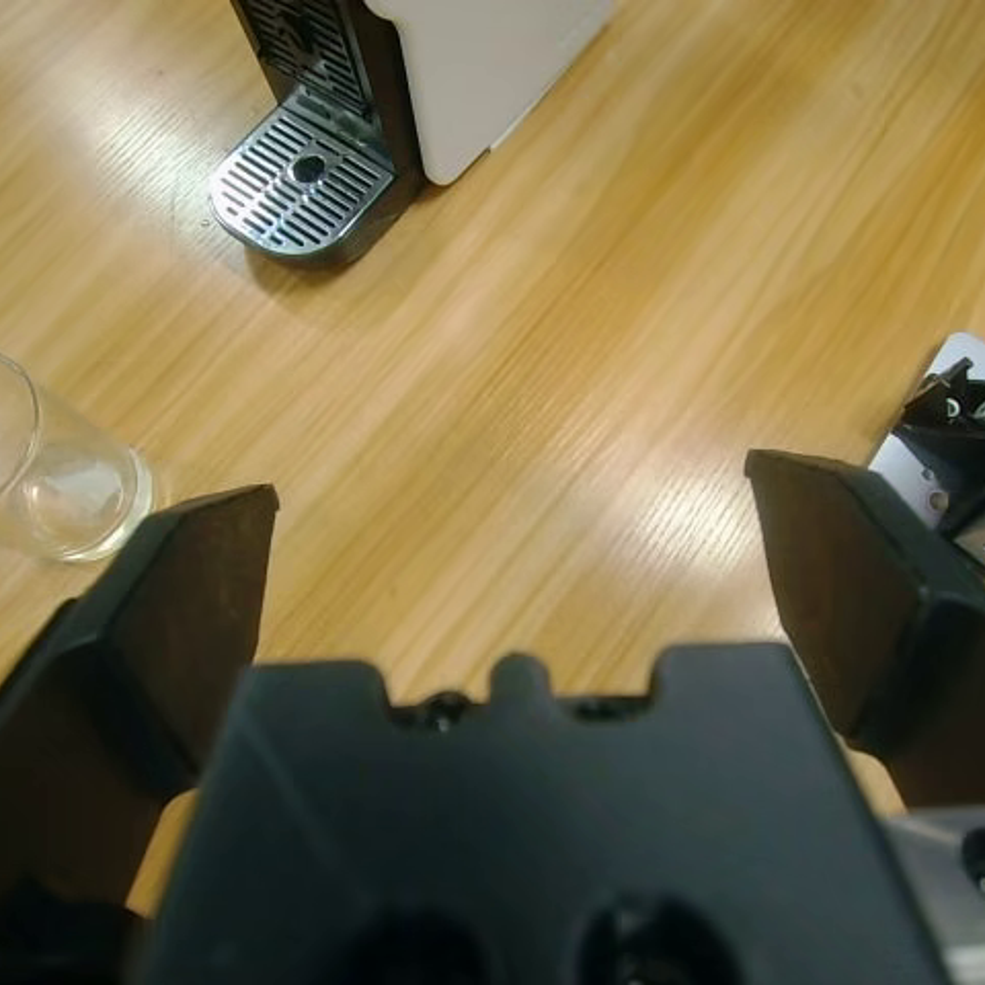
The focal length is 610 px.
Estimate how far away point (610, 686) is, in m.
0.28
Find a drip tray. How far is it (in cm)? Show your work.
Pixel: (292, 189)
Edge pixels: (247, 244), (335, 138)
Size in pixels = √((335 - 247)² + (244 - 138)²) = 138 px
Actual size ≈ 7.6 cm
Depth = focal length × actual size / size in pixels = 610 × 7.6 / 138 = 33.6 cm
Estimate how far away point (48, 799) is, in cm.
6.8
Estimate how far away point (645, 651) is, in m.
0.29
